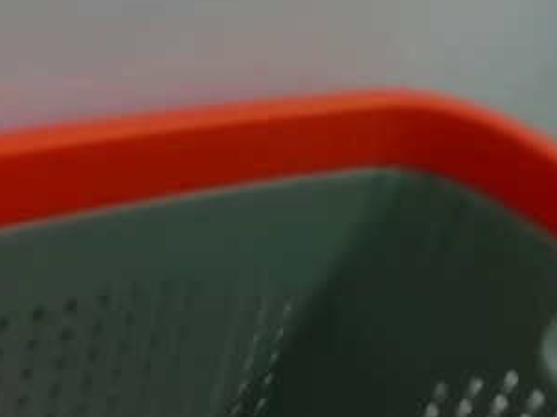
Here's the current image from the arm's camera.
13 centimetres — is pixel (89, 217) closer than that to the camera? Nope.
Between pixel (89, 217) and pixel (416, 223), how far is it in cm? Just the number. 11.8
Please tell me the depth of pixel (379, 226) as seen from the camera. (Unit: cm) Just the number. 36.9
Which of these is closer to the viewer: pixel (436, 85) or pixel (35, 147)? pixel (35, 147)
